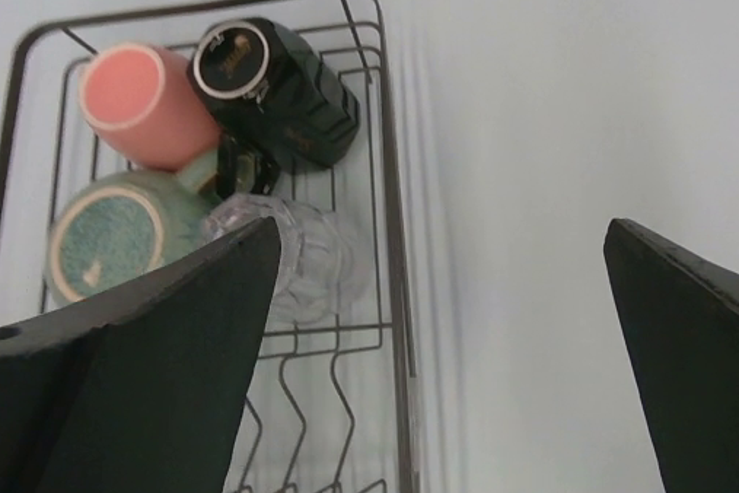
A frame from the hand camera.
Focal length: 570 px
Q: If the pink mug were pulled directly toward the black cup located at [258, 78], would it move to the left or right in the image?
A: right
Q: Which way would a fan aimed from the pink mug at the black cup located at [258, 78] push the air, left or right as seen by the camera?
A: right
Q: If the gripper slid straight sideways into the green cup located at [128, 223], which side of the green cup located at [128, 223], as the camera sees it, would not take the hit, left or right?
A: left
Q: The green cup located at [128, 223] should sit in the middle of the final image. Adding canvas is not allowed, only trimming: which side, left or right?
A: right
